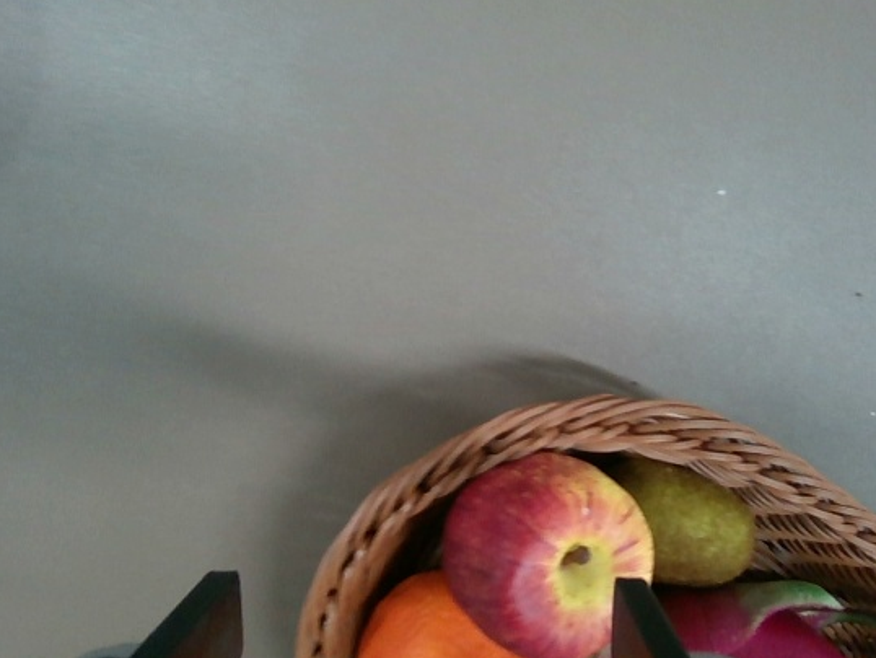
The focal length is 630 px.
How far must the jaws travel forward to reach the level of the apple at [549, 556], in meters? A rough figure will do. 0.04 meters.
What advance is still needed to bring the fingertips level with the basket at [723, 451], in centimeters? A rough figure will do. 8 centimeters.
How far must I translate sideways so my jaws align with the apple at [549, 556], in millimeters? 36 millimeters right.
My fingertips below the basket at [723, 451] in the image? Yes.
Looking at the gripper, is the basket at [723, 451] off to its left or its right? Right.
